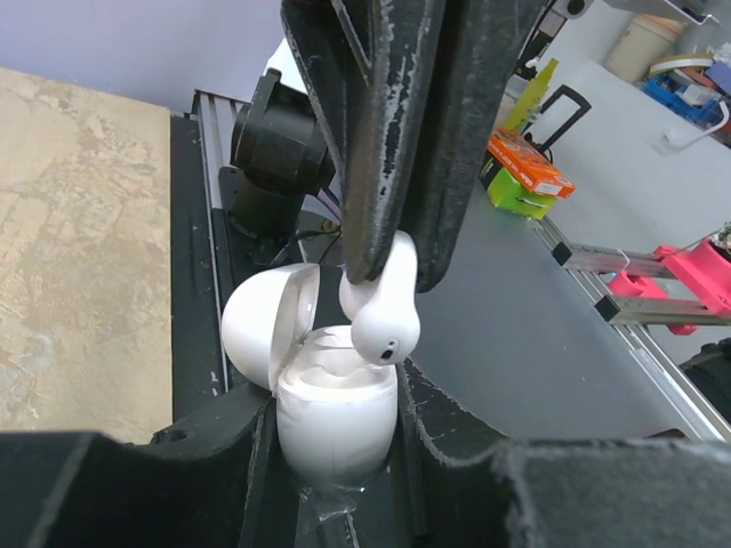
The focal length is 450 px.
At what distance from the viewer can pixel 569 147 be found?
2576 mm

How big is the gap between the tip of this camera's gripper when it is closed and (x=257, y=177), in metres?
0.280

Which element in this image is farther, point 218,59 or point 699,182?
point 699,182

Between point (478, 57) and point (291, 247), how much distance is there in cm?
38.7

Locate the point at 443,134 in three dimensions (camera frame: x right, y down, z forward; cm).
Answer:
(1.2, -2.4, 7.6)

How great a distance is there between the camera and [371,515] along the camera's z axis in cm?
28.9

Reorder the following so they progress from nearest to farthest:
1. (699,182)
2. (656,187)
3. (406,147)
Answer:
(406,147) < (699,182) < (656,187)

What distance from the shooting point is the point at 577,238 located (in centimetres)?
248.5

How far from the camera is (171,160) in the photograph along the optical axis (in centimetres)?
49.8

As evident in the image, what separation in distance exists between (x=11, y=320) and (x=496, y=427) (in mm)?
376

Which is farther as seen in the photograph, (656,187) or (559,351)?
(656,187)

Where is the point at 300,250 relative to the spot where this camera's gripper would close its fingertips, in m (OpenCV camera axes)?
(-0.065, -0.052, 0.304)

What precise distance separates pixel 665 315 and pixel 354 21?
2.400 ft

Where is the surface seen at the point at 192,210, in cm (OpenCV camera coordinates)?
(-18.4, -6.8, 45.2)

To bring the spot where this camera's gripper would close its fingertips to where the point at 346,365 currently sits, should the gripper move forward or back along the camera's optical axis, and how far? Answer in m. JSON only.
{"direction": "back", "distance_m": 0.053}

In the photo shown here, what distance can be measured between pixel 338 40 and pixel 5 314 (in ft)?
1.021

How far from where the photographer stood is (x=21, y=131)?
425 millimetres

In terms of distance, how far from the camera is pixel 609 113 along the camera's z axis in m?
2.393

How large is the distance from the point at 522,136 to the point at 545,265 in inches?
11.80

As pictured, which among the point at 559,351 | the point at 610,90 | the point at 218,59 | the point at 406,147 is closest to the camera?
the point at 406,147

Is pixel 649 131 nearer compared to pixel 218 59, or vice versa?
pixel 218 59

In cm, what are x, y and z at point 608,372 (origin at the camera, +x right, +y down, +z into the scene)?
(28.0, 11.3, 52.6)

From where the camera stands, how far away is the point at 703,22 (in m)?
0.490

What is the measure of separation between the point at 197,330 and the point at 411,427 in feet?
1.003

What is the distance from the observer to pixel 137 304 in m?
0.342

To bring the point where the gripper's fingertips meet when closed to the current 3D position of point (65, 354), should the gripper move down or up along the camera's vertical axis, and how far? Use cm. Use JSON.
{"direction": "down", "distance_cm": 2.6}

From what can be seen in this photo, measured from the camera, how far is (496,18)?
7.0cm
